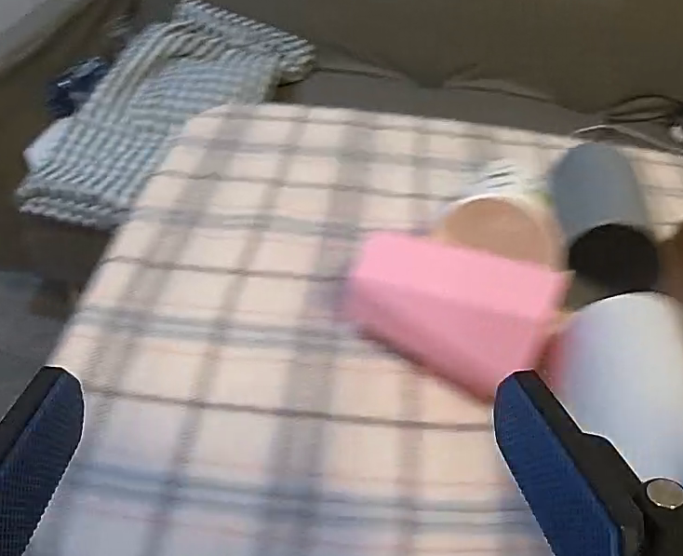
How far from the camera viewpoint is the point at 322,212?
0.37 metres

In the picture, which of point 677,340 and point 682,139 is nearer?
point 677,340

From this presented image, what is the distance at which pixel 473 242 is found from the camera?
0.29 meters

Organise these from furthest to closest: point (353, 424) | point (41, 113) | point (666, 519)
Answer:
point (41, 113), point (353, 424), point (666, 519)

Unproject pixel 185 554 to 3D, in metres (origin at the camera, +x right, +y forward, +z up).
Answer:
(-0.059, 0.205, -0.113)

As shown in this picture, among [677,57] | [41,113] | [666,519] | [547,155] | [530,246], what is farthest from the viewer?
[677,57]

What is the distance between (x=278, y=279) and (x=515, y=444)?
0.23 m

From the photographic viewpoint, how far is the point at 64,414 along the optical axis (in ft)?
0.32

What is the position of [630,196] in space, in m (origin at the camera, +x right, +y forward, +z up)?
(0.169, 0.300, 0.043)

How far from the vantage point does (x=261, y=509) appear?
22.4 cm

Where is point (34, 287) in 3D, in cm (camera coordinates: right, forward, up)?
(-57.5, 97.1, -2.8)

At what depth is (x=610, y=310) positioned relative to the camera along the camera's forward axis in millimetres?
234

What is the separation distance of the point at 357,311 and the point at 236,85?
62.3 centimetres

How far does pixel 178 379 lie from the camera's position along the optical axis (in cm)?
26.7

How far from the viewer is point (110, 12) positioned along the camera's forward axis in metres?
0.92

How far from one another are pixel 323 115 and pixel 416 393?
0.908 feet

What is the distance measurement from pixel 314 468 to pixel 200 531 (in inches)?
2.23

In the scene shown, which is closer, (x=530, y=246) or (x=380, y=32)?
(x=530, y=246)

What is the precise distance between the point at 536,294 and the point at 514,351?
1.07 inches

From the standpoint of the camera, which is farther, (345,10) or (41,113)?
(345,10)

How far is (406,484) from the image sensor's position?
0.24 metres

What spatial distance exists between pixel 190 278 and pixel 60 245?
50.3cm

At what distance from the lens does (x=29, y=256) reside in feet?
2.48
